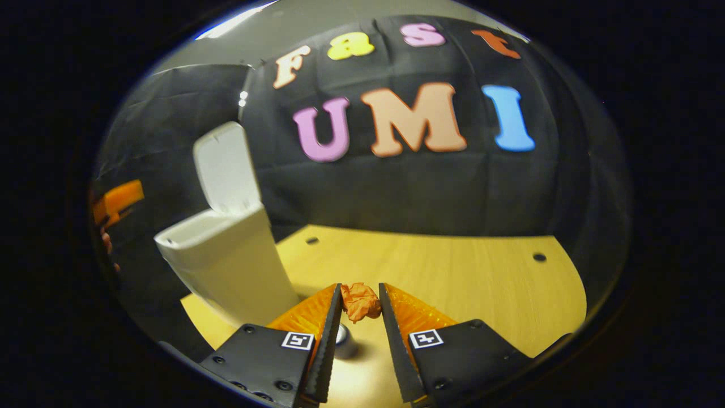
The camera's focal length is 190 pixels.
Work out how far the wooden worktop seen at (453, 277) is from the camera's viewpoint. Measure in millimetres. 481
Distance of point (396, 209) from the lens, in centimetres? 86.7
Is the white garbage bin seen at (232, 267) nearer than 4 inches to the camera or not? no
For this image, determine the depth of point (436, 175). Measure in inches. 28.9
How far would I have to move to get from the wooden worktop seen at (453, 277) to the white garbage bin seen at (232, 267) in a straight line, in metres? 0.559
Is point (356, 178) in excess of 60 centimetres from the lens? yes
